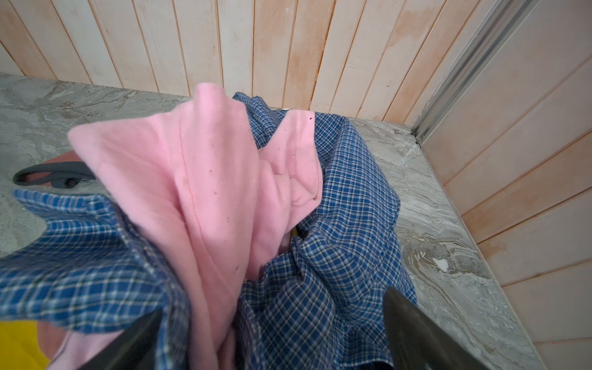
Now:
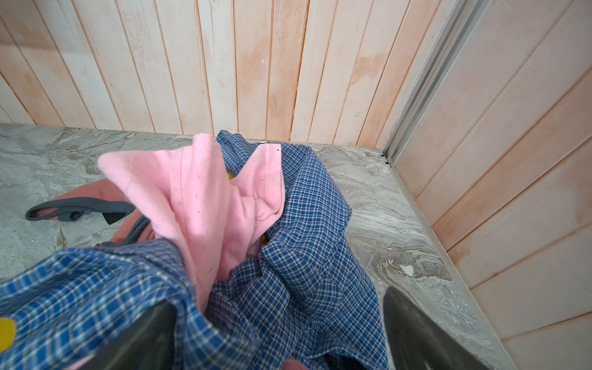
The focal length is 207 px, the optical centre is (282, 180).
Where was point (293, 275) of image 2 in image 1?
[339, 279]
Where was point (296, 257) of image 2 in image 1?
[344, 258]
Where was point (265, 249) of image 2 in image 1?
[305, 245]
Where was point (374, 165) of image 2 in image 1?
[404, 144]
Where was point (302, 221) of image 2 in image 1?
[344, 210]
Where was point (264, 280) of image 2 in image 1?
[306, 285]
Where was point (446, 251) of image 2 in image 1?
[476, 244]
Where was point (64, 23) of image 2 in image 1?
out of view
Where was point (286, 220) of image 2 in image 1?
[323, 207]
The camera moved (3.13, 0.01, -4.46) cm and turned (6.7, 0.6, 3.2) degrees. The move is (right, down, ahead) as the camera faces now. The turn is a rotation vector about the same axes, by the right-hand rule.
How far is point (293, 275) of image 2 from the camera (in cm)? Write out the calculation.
Same point in image 1: (339, 279)
Lens distortion: small, but non-square pixels can throw off triangulation
Depth ≈ 17.5 cm
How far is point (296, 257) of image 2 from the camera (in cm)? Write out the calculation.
Same point in image 1: (344, 258)
Lens distortion: small
With the camera's turn undone = (344, 258) rotated by (-6.7, -0.6, -3.2) degrees = (350, 283)
Shift in x = 350 − 296 = 54 px
Pixels from centre = 350 − 282 = 68 px
Depth = (focal length × move right − pixels from centre × move ahead) / shift = (207 × 3.13 − 68 × (-4.46)) / 54 = (647.91 − (-303.28)) / 54 = 951.19 / 54 = 17.6 cm
